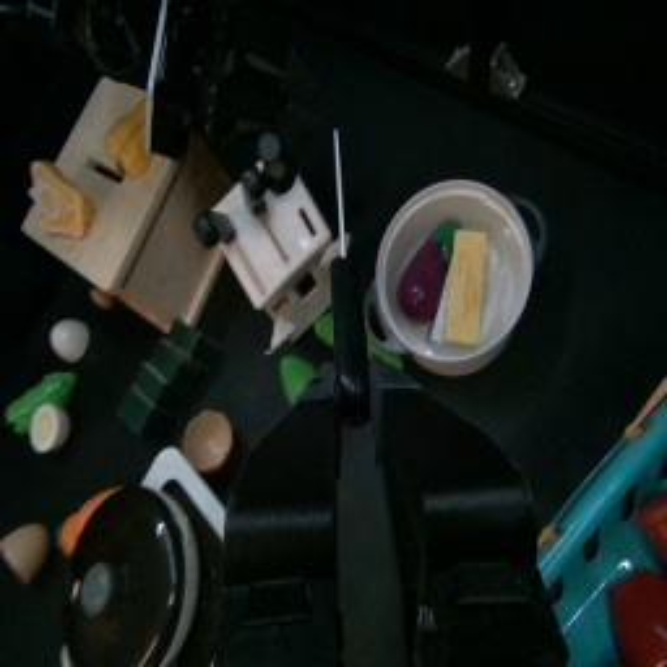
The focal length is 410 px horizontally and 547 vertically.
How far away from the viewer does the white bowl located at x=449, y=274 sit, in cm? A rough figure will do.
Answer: 35 cm.
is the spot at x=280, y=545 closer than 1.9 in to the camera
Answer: No.
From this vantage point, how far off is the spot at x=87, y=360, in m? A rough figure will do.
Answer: 0.49 m.
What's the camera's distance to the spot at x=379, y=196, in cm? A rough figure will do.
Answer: 42 cm.
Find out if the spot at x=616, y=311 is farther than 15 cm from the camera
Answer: Yes.
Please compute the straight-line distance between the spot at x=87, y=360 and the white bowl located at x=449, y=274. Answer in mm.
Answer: 423 mm.
